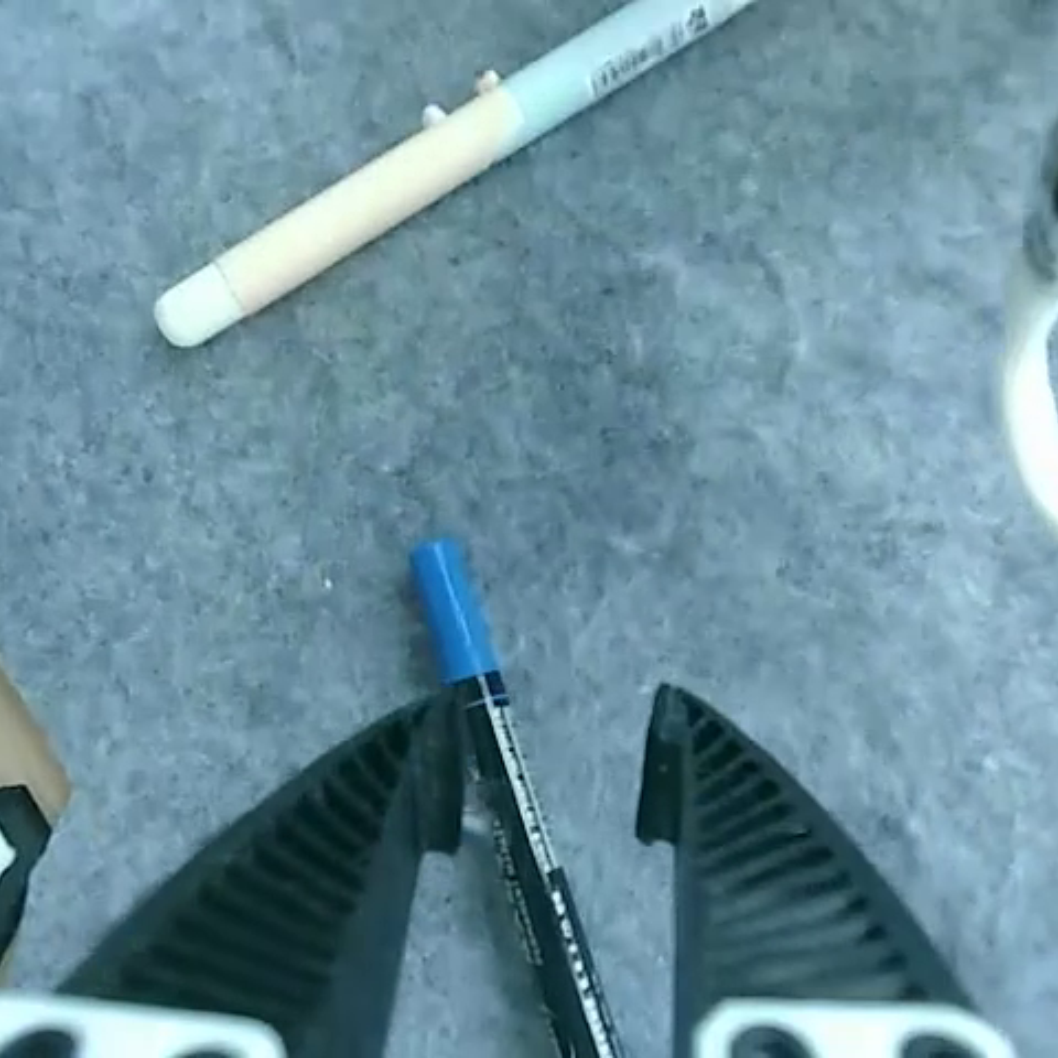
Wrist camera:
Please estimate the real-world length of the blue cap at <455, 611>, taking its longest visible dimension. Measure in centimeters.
2.5 cm

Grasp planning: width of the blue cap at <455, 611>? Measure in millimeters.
10 mm

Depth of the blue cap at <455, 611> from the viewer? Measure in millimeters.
174 mm

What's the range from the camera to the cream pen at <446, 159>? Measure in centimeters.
18.9 cm

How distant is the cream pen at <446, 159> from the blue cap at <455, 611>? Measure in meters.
0.086 m

